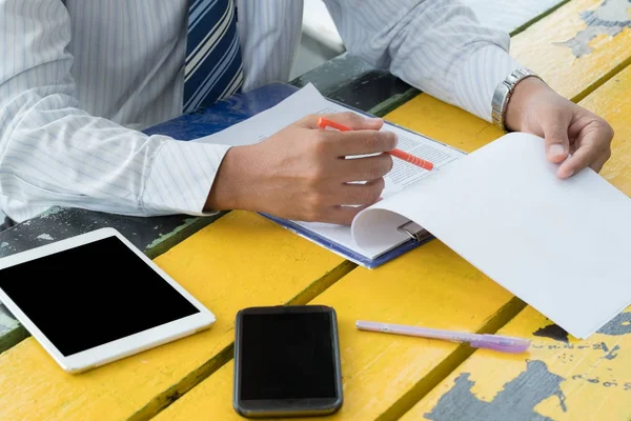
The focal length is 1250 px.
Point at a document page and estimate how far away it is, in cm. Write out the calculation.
Location: (324, 105)
Edge pixels: (196, 139), (410, 183)
Apparent size = sqrt((410 - 196)**2 + (183 - 139)**2) = 218 px
Actual size ~ 21.1 cm
Distance = focal length * actual size / apparent size = 1250 * 21.1 / 218 = 121.0 cm
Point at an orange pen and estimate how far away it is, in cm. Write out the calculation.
Location: (392, 153)
Edge pixels: (318, 119), (432, 167)
Apparent size = sqrt((432 - 318)**2 + (167 - 119)**2) = 124 px
Actual size ~ 11.0 cm
Distance = focal length * actual size / apparent size = 1250 * 11.0 / 124 = 110.9 cm
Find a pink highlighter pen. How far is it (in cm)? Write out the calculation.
Location: (450, 337)
Edge pixels: (355, 324), (528, 347)
Apparent size = sqrt((528 - 355)**2 + (347 - 324)**2) = 175 px
Actual size ~ 13.3 cm
Distance = focal length * actual size / apparent size = 1250 * 13.3 / 175 = 95.0 cm
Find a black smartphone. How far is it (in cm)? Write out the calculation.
Location: (287, 361)
Edge pixels: (280, 416), (293, 306)
Apparent size = sqrt((293 - 280)**2 + (416 - 306)**2) = 111 px
Actual size ~ 8.2 cm
Distance = focal length * actual size / apparent size = 1250 * 8.2 / 111 = 92.3 cm
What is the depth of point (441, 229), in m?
0.999
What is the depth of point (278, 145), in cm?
108.7
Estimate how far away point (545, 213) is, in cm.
103.7
